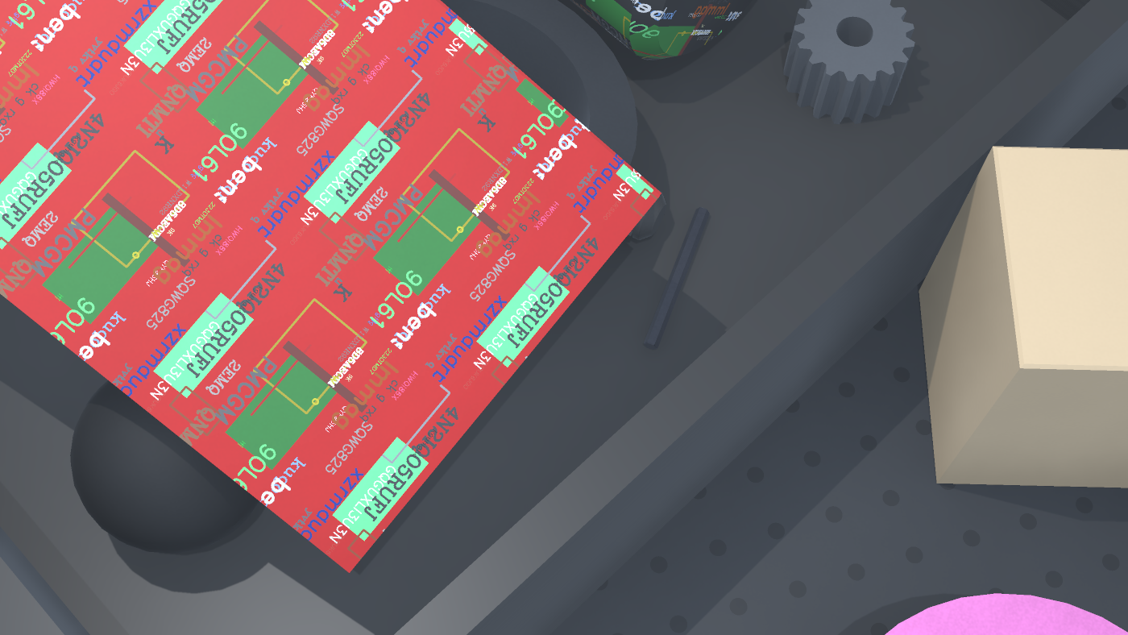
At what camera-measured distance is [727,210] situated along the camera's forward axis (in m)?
0.460

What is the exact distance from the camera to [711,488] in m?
0.424

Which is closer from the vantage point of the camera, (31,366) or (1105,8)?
(1105,8)

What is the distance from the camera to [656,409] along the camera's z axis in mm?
353

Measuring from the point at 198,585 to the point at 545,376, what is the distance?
11.4 cm

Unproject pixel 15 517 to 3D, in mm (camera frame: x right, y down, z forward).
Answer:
(-154, 56, 414)

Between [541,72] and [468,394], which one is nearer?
[468,394]

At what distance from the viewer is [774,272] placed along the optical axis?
1.479 feet

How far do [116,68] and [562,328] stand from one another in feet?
0.500

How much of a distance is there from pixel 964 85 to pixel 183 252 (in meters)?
0.263

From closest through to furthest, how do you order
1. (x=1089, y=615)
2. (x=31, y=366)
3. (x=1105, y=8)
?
(x=1089, y=615) → (x=1105, y=8) → (x=31, y=366)

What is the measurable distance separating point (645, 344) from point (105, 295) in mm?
159

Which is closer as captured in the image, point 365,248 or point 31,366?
point 365,248

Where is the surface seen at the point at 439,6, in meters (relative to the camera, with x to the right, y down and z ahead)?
(-0.031, -0.077, 0.366)

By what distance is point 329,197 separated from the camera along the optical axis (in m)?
0.361

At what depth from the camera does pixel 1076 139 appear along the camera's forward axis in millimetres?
476

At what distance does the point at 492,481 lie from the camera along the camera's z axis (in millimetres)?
421

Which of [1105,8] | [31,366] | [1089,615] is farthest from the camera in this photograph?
[31,366]

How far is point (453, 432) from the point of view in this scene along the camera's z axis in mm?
366

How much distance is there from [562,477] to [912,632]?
0.362ft

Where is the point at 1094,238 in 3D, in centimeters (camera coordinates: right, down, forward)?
(13.1, -2.0, 36.5)

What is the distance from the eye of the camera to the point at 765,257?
1.487ft
